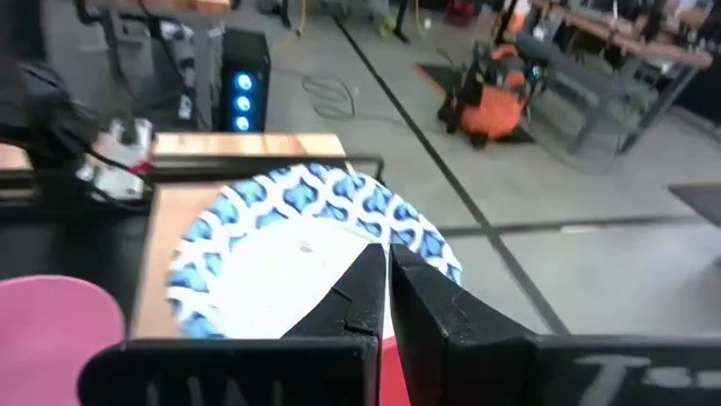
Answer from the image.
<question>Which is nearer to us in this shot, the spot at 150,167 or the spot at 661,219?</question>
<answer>spot at 150,167</answer>
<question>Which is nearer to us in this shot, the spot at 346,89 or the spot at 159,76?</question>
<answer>spot at 159,76</answer>
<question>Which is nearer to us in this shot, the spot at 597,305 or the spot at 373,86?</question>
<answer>spot at 597,305</answer>
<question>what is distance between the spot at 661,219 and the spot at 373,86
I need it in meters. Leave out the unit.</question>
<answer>2.32</answer>
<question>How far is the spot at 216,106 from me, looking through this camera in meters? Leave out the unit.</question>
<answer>1.84</answer>
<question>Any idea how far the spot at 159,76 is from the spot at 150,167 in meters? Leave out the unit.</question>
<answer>2.14</answer>
